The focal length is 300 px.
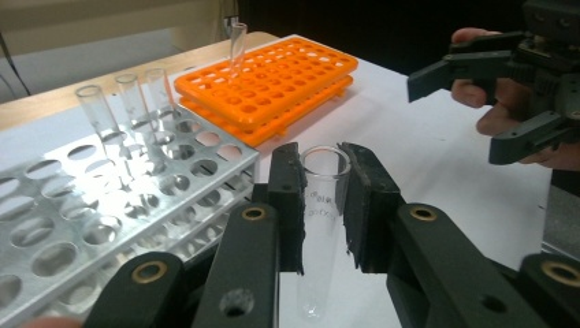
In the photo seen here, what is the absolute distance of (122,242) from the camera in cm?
15.6

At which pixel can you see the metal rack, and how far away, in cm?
[103,205], 17.1 cm

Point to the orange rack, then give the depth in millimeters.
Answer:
(272,82), 366 millimeters

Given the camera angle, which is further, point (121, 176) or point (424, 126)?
point (424, 126)

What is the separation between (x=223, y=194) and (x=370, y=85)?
35.8cm

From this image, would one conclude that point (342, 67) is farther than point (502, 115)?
Yes

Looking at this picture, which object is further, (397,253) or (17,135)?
(17,135)

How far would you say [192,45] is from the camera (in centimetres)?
201.9

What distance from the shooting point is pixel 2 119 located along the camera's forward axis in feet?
1.199

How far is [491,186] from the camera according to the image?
1.078 feet

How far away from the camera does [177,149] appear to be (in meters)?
0.214

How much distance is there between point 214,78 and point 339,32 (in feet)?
3.378

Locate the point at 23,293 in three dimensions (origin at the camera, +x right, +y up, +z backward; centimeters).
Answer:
(-11.9, -5.8, -13.2)

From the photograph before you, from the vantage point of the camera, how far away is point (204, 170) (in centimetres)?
20.6

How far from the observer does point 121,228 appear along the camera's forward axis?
0.531ft

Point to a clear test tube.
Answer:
(320, 226)

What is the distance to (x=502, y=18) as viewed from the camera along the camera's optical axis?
850mm

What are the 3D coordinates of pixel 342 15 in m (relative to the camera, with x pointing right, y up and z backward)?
(0.213, 0.597, -1.190)

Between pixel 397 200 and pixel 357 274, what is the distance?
17.7 cm

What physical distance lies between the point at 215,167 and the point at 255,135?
0.396ft
